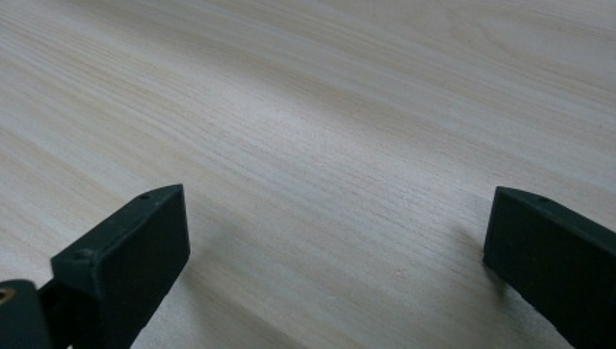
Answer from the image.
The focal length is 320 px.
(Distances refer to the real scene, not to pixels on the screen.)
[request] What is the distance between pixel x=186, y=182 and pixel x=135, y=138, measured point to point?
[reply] Around 3.1 cm
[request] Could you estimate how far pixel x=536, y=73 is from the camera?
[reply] Around 13.2 cm
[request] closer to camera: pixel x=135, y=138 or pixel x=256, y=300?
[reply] Pixel x=256, y=300
